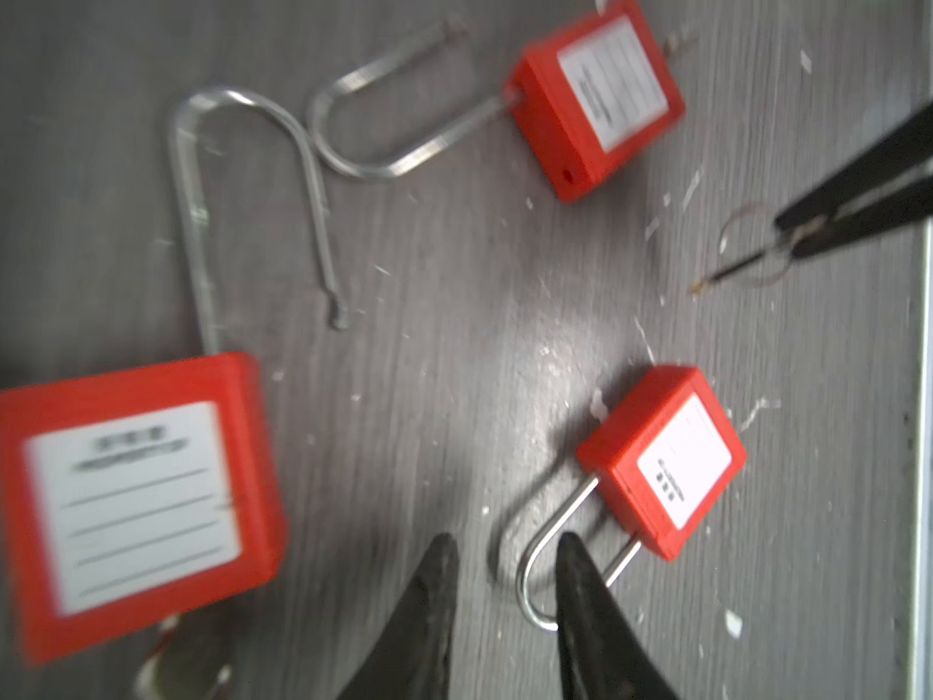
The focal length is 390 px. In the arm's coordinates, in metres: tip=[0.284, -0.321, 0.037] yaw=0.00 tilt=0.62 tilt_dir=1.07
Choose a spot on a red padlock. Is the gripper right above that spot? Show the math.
Red padlock: at (592, 98)
Spot straight below the gripper: (473, 521)
Gap right in the picture ≈ 0.030 m
Gap up in the picture ≈ 0.116 m
Picture right, in the arm's axes = (cos(yaw), sin(yaw)) = (cos(0.00), sin(0.00)) = (1.000, 0.000)
Picture up, in the arm's axes = (-sin(yaw), cos(yaw)) = (0.000, 1.000)
Move = gap right · picture right + gap up · picture up = 0.030 · (1.000, 0.000) + 0.116 · (0.000, 1.000) = (0.030, 0.116) m
Target = tip + move = (0.284, -0.321) + (0.030, 0.116) = (0.314, -0.205) m
Length of the move = √(0.030² + 0.116²) = 0.120 m
Lined up (within 0.02 m)? 0.120 ≥ 0.02, so no
